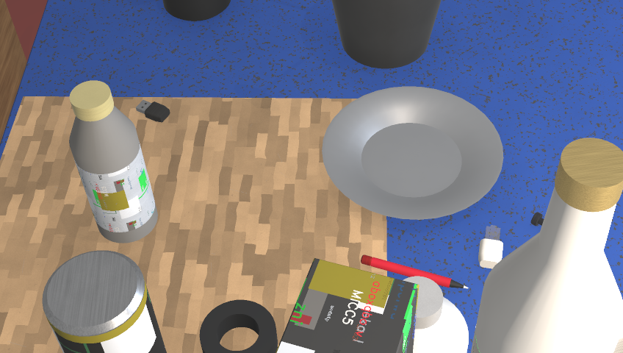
What's the distance from my viewpoint to the spot at (580, 155) (inches)?
16.2 inches.
What's the straight distance from the plug near (153, 110) over to the bottle near (111, 165) (inches)?
Roughly 6.7 inches.
Next, the distance between the pen near (409, 271) and the spot at (580, 155). I need it in inches.
Best guess: 13.0 inches.
I want the one farther from the camera, the spot at (511, 278) or the bottle near (111, 165).
The bottle near (111, 165), by depth.
